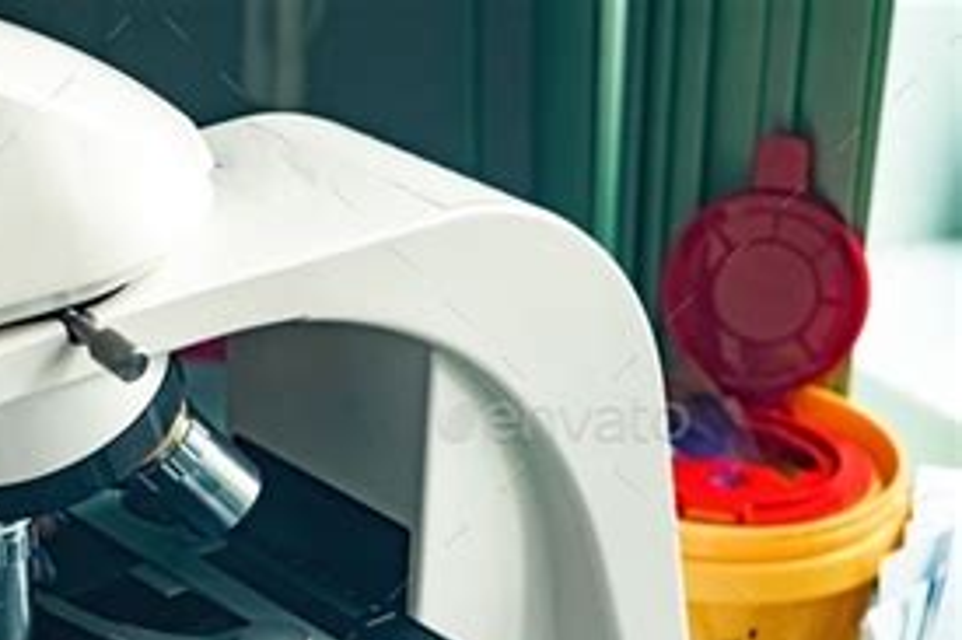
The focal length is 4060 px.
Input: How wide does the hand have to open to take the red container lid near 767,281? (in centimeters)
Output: approximately 6.7 centimeters
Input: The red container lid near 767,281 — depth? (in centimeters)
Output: approximately 134.5 centimeters
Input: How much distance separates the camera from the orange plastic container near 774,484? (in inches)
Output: approximately 52.0 inches
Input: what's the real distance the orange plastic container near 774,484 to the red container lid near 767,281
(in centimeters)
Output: approximately 7.2 centimeters
